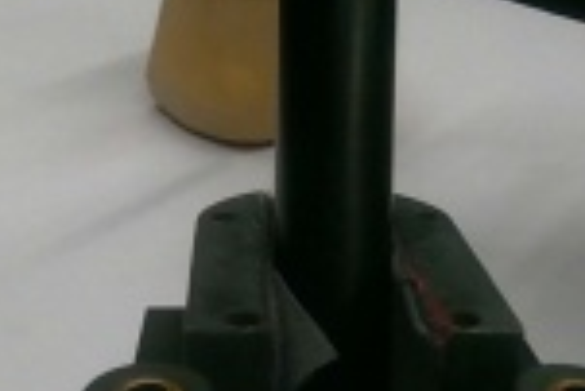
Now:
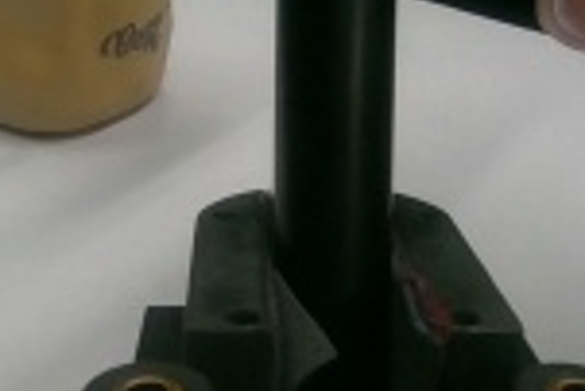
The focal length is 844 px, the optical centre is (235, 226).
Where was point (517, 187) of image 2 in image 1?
out of view
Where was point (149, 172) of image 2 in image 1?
hidden
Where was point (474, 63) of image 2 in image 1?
out of view
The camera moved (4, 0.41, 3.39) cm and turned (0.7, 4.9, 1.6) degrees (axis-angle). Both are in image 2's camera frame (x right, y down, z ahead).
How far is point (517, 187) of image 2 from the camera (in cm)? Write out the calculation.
In image 1: out of view, so can't triangulate
Depth by eye: about 31.0 cm
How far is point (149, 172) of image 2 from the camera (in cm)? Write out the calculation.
In image 1: hidden, so can't triangulate
Depth by eye: about 28.1 cm
